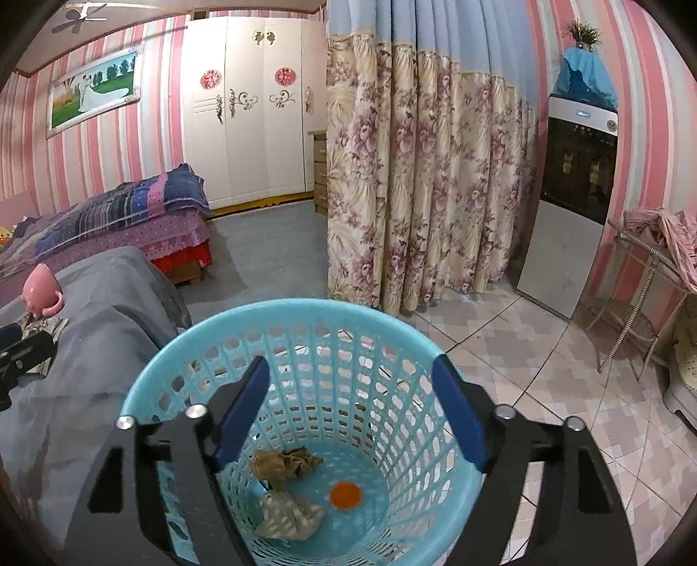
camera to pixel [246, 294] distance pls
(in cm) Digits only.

118.1

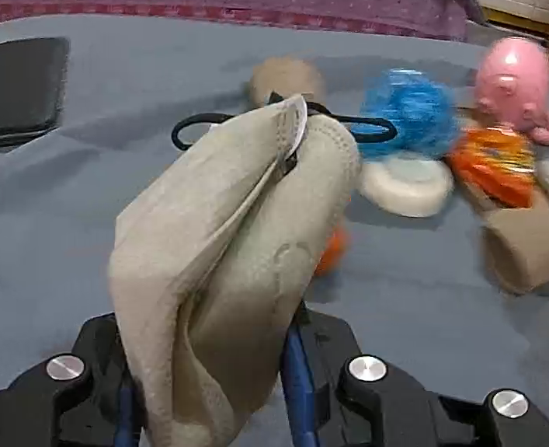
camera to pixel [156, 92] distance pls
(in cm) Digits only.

35.0

